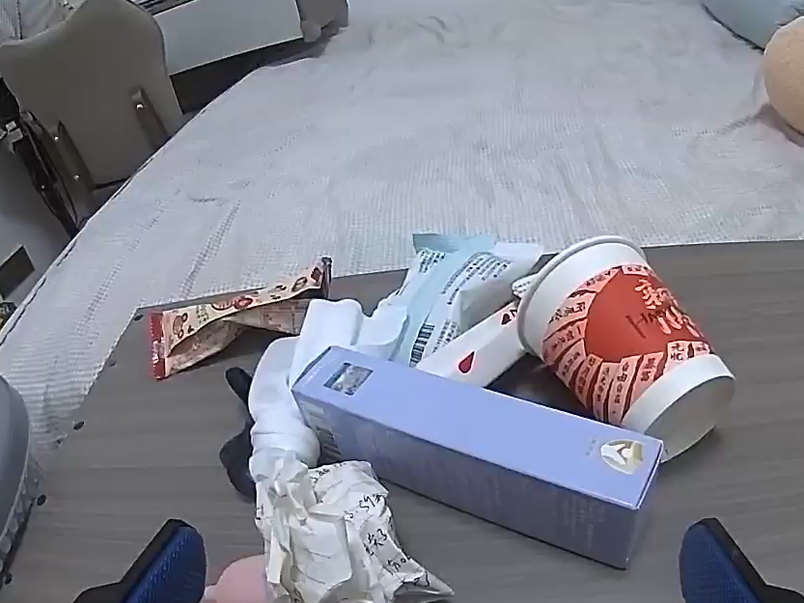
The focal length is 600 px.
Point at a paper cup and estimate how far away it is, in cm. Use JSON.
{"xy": [602, 321], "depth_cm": 22.6}
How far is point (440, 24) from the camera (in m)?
1.393
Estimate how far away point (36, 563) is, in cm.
25.1
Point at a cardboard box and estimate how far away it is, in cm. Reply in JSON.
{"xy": [548, 474], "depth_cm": 19.7}
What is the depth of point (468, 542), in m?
0.232
